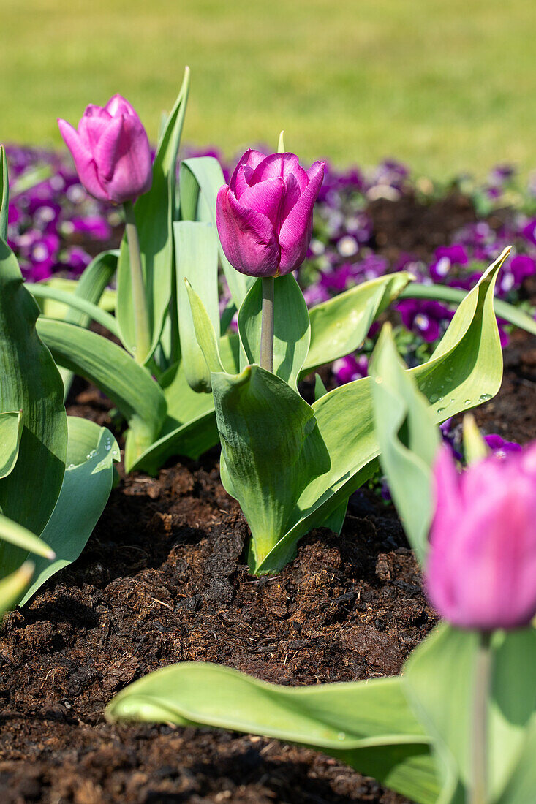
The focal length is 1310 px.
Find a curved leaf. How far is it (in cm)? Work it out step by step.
Location: (434, 379)
Endpoints: (258, 568), (507, 254)
Size in pixels = √((507 - 258)² + (568 - 254)²) = 401 px
True size ≈ 19.1 cm
Distance from the camera = focal length · true size / size in pixels = 1310 · 19.1 / 401 = 62.4 cm
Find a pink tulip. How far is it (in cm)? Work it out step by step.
Location: (267, 213)
Endpoints: (251, 275), (283, 153)
Size in pixels = √((283 - 251)² + (275 - 153)²) = 126 px
True size ≈ 5.8 cm
Distance from the camera = focal length · true size / size in pixels = 1310 · 5.8 / 126 = 60.3 cm
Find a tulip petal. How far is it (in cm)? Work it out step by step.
Location: (299, 223)
Endpoints: (284, 273), (319, 161)
Size in pixels = √((319 - 284)² + (273 - 161)²) = 117 px
True size ≈ 5.4 cm
Distance from the camera = focal length · true size / size in pixels = 1310 · 5.4 / 117 = 60.5 cm
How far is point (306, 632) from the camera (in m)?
0.65
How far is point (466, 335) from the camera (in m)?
0.61
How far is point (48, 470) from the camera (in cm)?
62.7
